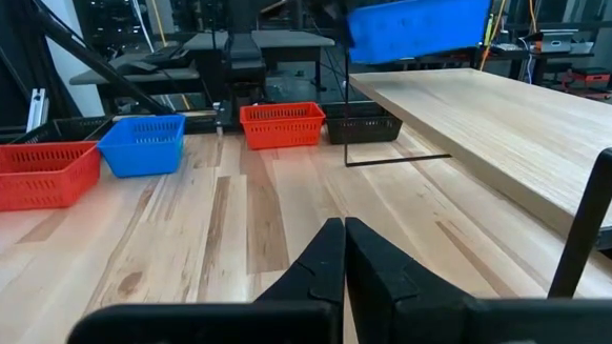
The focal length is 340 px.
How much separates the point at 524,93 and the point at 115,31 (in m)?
4.103

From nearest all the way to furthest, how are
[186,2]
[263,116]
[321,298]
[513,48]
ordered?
[321,298], [263,116], [513,48], [186,2]

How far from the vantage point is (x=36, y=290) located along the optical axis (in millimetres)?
326

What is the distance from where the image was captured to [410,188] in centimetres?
49.1

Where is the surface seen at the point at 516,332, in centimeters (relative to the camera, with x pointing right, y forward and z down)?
(2.2, 3.5, 1.7)

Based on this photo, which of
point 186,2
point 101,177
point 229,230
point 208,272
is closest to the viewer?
point 208,272

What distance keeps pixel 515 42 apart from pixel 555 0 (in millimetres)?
2053

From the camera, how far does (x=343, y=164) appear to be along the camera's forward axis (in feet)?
1.891

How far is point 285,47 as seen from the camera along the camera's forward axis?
106.9 centimetres

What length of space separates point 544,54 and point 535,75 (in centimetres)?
21.3

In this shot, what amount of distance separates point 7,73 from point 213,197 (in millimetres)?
2879

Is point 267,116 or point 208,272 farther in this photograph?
point 267,116

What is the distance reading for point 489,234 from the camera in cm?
38.5

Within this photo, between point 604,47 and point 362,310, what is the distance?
575.8 centimetres

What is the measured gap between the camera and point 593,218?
0.149 m

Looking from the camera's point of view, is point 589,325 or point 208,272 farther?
point 208,272

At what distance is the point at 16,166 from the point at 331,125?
0.523 meters

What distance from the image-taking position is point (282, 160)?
0.597 meters

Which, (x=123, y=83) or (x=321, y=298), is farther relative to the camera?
(x=123, y=83)

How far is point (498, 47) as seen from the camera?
254.4cm

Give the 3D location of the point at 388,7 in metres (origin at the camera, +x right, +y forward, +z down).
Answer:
(0.096, 0.393, -0.190)

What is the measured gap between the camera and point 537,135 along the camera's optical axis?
0.823ft

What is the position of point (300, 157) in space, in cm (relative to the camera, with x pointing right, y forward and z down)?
(-1.0, 61.0, -2.6)
